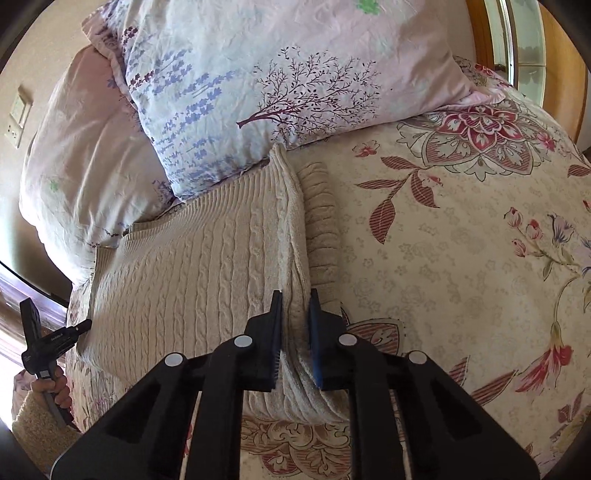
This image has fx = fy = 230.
Q1. Point to the bedspread, then give the depth in m.
A1. x=462, y=259, 0.120 meters

Q2. Measure how much further back the point at x=200, y=112 is relative to the point at x=323, y=71. (in m) Tell me briefly.
A2. With the point at x=323, y=71 set to zero depth, the point at x=200, y=112 sits at 0.038 meters.

Q3. Point to a sleeve, then give the depth in m.
A3. x=321, y=222, 0.162 meters

